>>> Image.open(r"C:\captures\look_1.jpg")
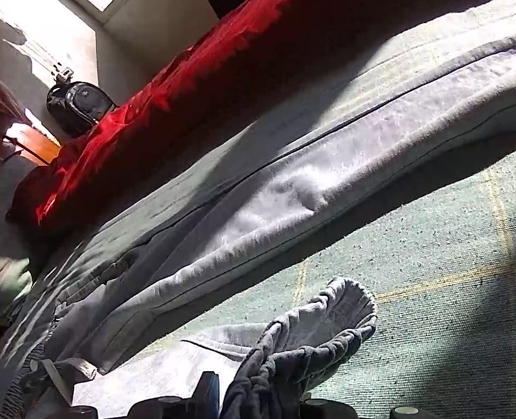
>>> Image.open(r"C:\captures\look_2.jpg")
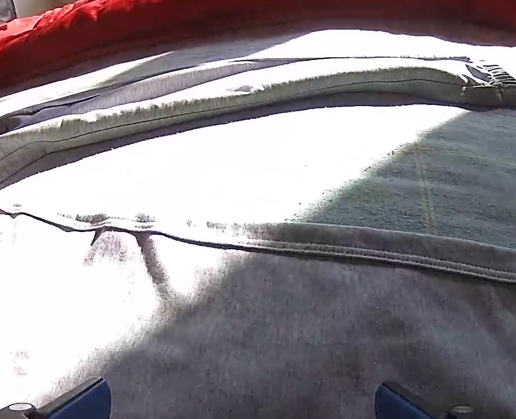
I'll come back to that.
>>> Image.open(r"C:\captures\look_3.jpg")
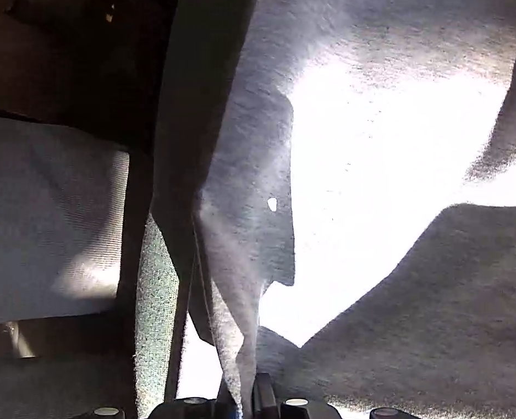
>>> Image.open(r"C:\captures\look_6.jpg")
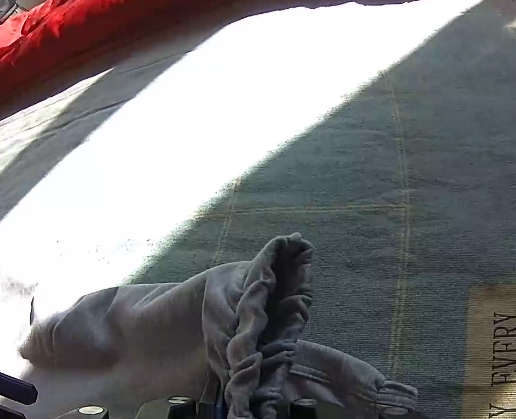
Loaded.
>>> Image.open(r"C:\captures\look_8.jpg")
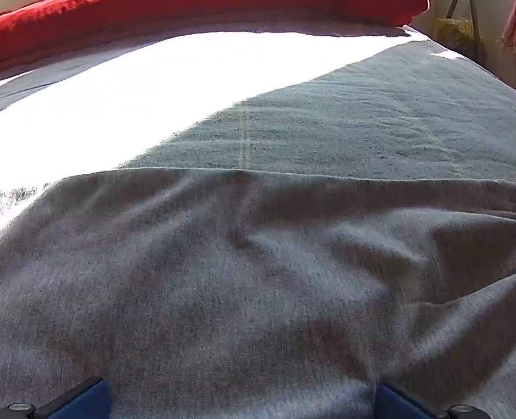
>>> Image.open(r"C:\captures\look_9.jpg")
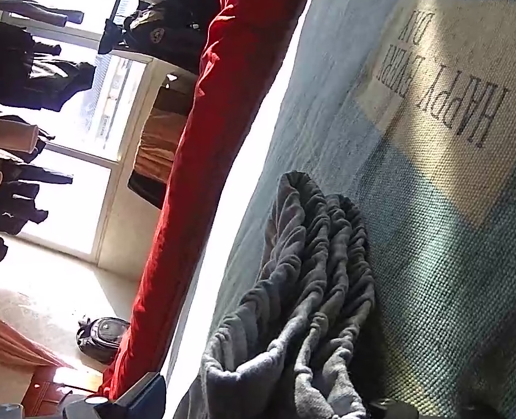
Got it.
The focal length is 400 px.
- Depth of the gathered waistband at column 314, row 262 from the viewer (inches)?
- 5.3 inches
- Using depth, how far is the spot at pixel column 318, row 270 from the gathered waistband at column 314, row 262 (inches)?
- 0.2 inches
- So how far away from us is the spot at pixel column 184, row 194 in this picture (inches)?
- 36.5 inches
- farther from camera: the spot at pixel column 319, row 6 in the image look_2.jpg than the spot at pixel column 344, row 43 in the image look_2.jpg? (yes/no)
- yes
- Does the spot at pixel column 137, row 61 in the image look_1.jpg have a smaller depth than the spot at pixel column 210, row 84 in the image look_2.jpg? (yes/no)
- no
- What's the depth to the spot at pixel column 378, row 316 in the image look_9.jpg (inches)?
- 5.1 inches
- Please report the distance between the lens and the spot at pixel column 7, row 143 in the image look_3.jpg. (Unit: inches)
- 9.7 inches
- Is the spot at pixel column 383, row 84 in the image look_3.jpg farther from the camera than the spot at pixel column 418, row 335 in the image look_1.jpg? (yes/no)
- no
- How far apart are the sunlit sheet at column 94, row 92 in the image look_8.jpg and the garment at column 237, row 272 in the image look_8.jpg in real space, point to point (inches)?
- 13.7 inches
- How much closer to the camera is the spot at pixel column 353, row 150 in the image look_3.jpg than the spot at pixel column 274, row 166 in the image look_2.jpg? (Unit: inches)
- 6.0 inches
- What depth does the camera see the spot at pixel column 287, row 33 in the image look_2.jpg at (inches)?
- 25.8 inches
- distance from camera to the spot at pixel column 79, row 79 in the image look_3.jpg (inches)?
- 41.9 inches
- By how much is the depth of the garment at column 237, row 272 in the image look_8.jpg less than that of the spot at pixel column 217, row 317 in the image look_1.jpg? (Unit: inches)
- 7.0 inches
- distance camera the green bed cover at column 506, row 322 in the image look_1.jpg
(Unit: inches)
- 7.2 inches
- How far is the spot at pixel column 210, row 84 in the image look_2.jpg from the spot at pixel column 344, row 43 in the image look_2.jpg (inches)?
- 8.6 inches
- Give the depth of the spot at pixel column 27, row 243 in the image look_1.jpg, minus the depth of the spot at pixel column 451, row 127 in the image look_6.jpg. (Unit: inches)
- 34.6 inches
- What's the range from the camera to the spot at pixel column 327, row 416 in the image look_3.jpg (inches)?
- 3.3 inches
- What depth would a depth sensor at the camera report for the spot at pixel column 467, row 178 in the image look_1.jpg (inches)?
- 10.6 inches
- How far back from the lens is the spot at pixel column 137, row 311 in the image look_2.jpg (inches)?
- 8.1 inches
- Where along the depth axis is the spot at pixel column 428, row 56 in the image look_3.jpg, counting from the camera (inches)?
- 5.6 inches
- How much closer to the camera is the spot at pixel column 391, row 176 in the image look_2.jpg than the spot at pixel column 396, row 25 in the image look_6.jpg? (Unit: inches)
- 9.3 inches
